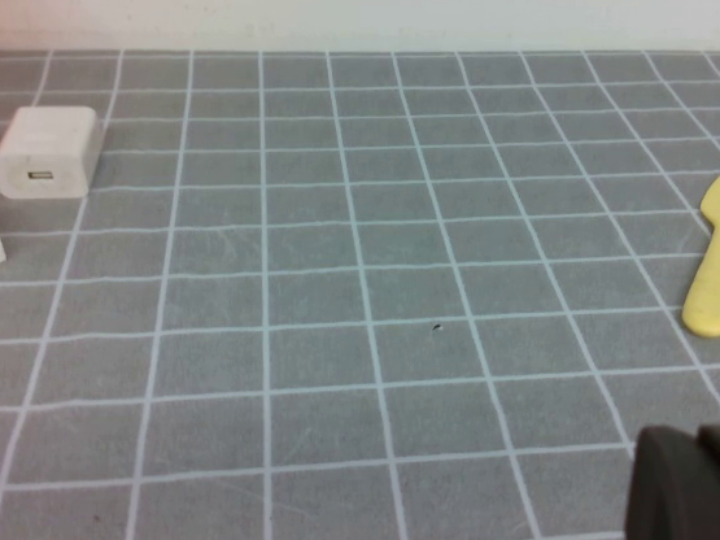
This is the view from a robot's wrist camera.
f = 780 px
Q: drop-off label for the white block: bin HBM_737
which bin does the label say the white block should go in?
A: the label says it should go in bin HBM_737.
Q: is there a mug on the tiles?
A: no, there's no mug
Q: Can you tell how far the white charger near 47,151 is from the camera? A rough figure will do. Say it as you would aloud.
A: Forty-three centimetres
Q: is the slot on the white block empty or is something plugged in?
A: the slot is empty, nothing is plugged into it.
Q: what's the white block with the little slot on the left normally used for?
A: it looks like a usb charger, used for powering or charging devices like phones.
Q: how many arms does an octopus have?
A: eight arms
